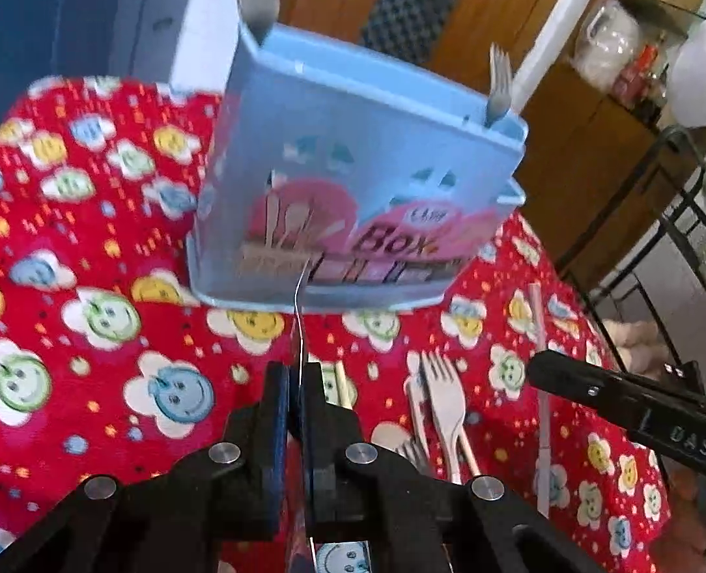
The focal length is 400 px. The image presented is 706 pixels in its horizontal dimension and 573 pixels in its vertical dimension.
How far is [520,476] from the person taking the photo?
21.7 cm

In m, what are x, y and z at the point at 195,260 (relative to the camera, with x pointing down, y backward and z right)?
(-0.015, -0.221, -0.091)

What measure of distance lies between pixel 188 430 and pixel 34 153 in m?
0.237

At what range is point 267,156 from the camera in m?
0.153

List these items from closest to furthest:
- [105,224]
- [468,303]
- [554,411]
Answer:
[105,224], [554,411], [468,303]

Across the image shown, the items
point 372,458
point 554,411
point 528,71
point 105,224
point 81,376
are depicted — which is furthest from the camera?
point 528,71

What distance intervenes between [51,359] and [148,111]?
249 mm

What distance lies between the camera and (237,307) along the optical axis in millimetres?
219

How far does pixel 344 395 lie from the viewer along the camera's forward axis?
0.197 meters

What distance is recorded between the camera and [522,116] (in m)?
1.218

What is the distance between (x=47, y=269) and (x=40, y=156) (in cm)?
11.3

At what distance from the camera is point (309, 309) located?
23.5 centimetres

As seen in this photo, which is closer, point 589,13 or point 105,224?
point 105,224

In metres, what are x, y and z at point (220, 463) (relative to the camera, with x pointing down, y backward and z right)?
(0.037, -0.074, -0.026)

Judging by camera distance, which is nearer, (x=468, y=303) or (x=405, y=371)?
(x=405, y=371)

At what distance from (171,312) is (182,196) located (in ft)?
0.348

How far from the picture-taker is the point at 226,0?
3.411ft

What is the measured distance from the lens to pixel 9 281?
0.154 m

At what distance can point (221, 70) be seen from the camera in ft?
4.038

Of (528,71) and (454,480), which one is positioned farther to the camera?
(528,71)

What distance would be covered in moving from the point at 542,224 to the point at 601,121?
1.116ft

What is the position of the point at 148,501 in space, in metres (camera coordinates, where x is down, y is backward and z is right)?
(0.043, -0.063, -0.038)

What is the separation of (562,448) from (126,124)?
42.4 cm
